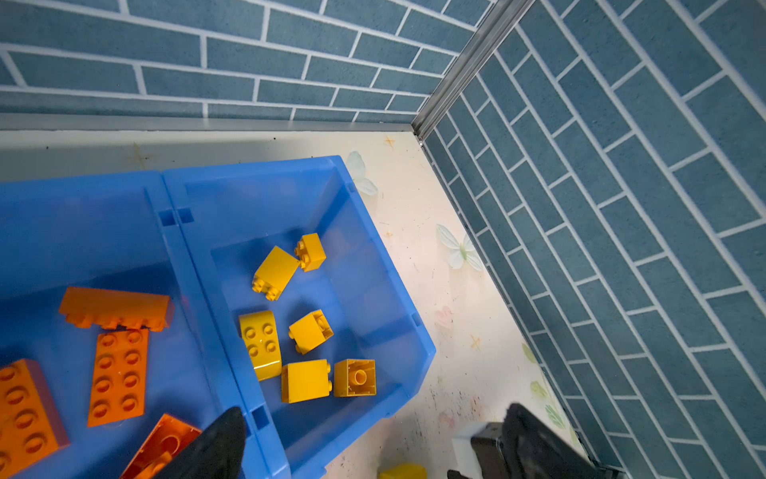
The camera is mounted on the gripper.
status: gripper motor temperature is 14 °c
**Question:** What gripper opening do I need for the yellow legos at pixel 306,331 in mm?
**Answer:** 40

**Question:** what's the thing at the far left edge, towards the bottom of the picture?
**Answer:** an orange toy brick

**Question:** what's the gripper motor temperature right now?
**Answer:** 14 °c

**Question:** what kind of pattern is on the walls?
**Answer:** blue-grey bricks with white lines

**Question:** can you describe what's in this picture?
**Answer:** two blue bins of orange and yellow toy bricks sit on a pale decorated surface in a corner, with dark gripper fingers at the bottom.

